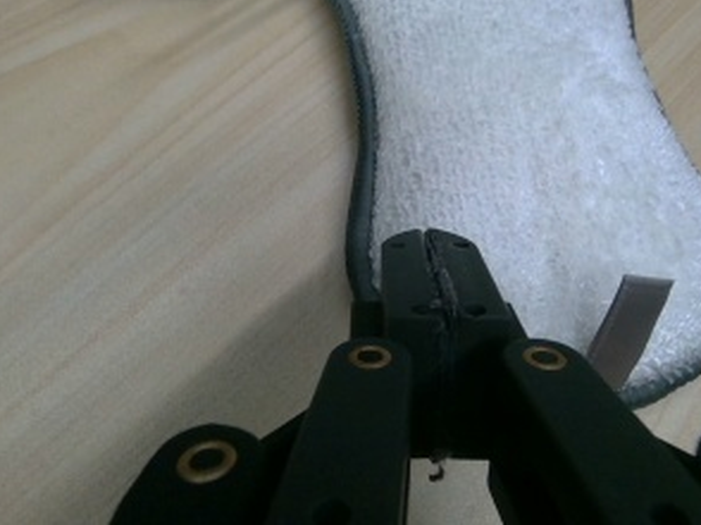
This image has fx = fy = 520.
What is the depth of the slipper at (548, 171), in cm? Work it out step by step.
Real span: about 9.3 cm
Edges: (355, 191), (687, 158)
Span in pixels = sqrt((687 - 355)^2 + (191 - 158)^2) = 334 px
Distance from the camera = focal length * real span / span in pixels = 520 * 9.3 / 334 = 14.5 cm
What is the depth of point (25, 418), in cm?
10.8
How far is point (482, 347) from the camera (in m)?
0.077
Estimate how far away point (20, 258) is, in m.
0.119
